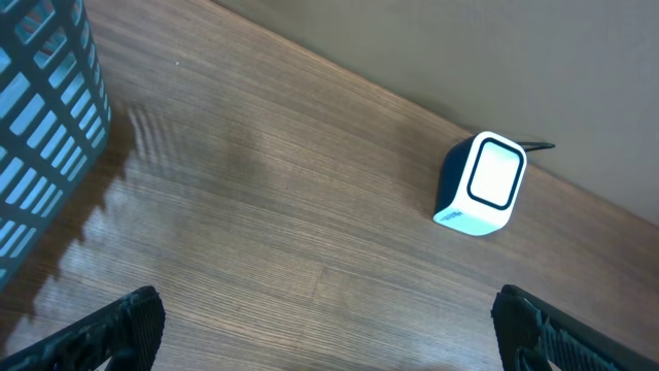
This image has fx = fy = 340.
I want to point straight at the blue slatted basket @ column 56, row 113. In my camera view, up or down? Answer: up
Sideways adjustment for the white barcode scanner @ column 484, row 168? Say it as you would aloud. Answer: right by twenty centimetres
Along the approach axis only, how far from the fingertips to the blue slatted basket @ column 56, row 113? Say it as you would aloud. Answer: sixteen centimetres
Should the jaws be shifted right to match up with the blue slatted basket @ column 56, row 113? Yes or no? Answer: no
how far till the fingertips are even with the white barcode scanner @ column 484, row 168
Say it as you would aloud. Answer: thirty-two centimetres
